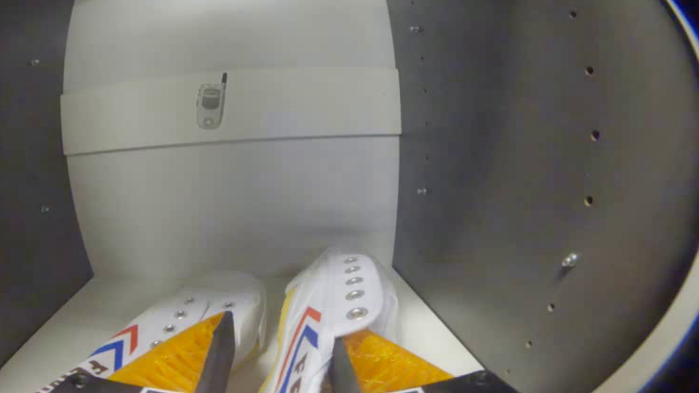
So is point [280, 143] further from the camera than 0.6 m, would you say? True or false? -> False.
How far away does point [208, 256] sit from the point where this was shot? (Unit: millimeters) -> 276 mm.
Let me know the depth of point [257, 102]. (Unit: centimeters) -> 25.6 cm.
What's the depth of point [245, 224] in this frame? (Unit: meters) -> 0.279 m.
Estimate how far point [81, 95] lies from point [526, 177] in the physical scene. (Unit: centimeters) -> 36.5 cm.
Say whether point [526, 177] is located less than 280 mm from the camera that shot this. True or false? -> True.
